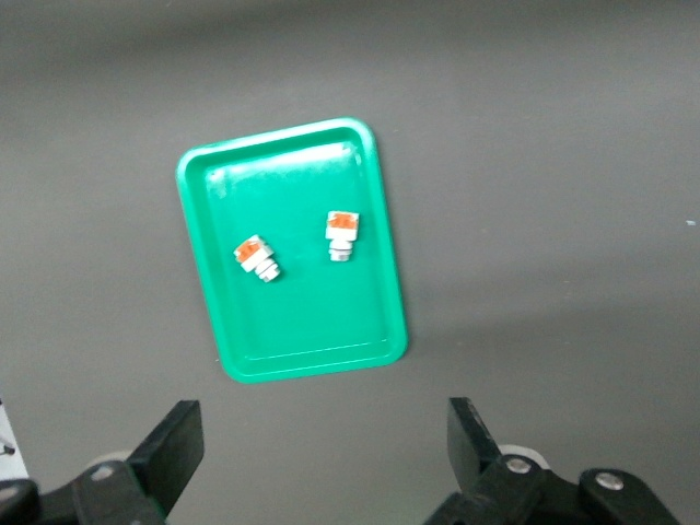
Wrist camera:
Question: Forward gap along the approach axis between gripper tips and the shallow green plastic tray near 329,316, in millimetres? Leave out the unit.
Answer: 438

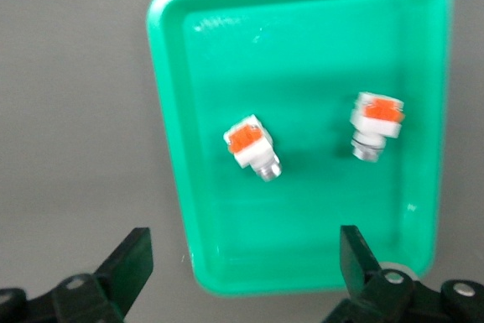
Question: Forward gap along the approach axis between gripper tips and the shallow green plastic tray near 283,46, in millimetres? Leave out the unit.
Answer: 162

